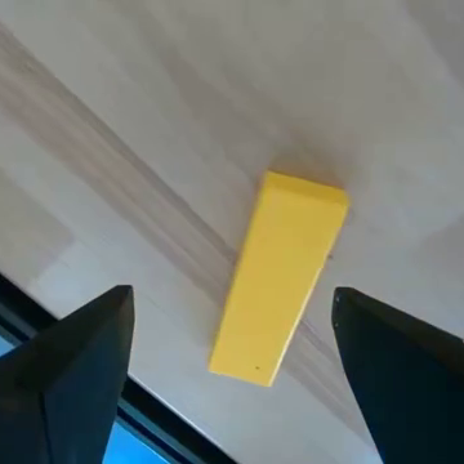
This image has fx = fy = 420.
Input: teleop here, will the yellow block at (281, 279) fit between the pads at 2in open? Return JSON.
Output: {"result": true}
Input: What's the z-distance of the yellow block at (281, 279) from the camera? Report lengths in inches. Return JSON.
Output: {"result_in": 5.8}
